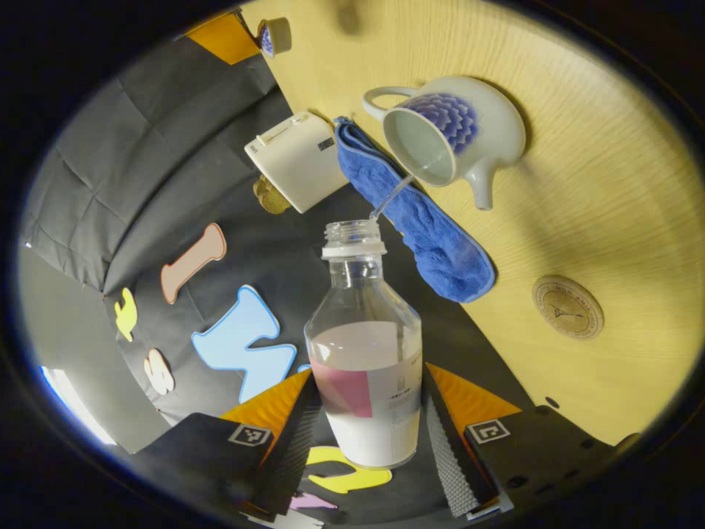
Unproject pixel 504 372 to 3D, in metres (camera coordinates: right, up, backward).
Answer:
(0.389, -0.318, -0.454)

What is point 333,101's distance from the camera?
0.287m

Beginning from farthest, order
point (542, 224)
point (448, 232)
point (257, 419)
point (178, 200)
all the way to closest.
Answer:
point (178, 200), point (448, 232), point (542, 224), point (257, 419)

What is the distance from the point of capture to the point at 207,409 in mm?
498

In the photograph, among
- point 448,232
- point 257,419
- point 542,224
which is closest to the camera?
point 257,419

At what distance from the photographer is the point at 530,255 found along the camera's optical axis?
0.185 m

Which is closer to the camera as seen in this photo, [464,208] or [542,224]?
[542,224]

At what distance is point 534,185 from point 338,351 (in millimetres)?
183

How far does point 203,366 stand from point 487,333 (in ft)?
2.420

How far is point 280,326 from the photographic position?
20.05 inches

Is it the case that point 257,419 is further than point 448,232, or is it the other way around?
point 448,232

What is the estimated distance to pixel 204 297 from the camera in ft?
1.590

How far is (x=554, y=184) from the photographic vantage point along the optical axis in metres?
0.109

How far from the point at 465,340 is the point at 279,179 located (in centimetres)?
55.6

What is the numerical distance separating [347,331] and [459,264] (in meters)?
0.251

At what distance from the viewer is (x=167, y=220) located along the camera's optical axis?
0.438m

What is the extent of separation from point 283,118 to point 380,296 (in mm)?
592

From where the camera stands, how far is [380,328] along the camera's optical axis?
0.301 ft

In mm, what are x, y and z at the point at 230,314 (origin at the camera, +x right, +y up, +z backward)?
(-291, -131, -494)

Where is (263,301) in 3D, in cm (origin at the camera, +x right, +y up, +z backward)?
(-20.3, -9.4, -50.1)

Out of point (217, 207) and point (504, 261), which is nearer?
point (504, 261)

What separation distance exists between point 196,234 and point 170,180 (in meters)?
0.185

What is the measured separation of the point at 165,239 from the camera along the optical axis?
17.69 inches
